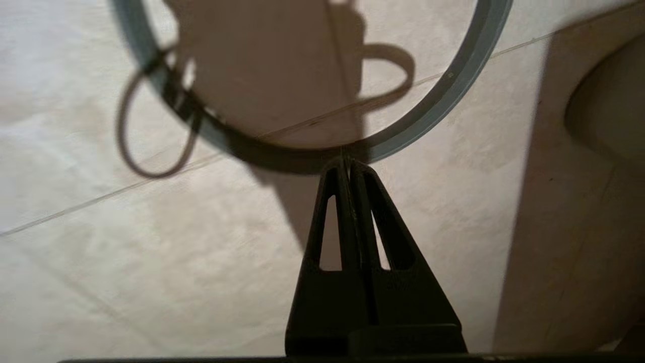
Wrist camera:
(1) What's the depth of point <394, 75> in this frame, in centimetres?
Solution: 25.8cm
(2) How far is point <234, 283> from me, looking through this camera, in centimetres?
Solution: 35.7cm
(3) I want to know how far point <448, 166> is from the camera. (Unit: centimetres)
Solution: 30.1cm
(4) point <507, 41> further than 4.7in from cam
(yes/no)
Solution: yes
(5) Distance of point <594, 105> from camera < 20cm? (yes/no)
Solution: no
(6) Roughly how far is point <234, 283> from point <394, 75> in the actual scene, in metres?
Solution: 0.271m
